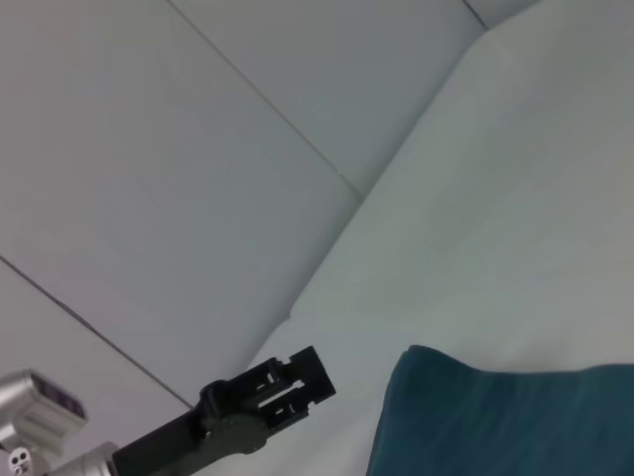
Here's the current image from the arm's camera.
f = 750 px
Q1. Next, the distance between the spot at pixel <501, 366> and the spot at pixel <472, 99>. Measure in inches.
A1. 22.2in

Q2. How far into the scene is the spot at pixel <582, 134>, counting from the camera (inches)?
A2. 27.3in

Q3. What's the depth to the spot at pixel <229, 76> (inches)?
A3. 39.4in

